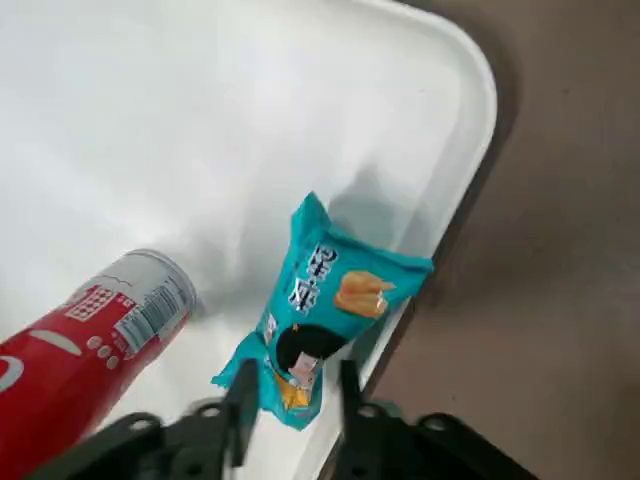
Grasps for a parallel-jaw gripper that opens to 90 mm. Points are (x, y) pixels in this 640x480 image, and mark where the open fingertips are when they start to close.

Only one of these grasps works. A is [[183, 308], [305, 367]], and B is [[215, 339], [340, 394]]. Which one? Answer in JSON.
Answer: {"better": "B", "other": "finger_hits_object"}

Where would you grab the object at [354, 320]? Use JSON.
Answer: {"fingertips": [[250, 288], [357, 346]]}

